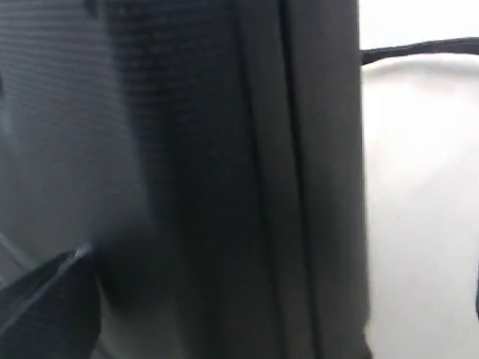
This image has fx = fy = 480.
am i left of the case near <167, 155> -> no
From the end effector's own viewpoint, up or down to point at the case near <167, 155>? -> up
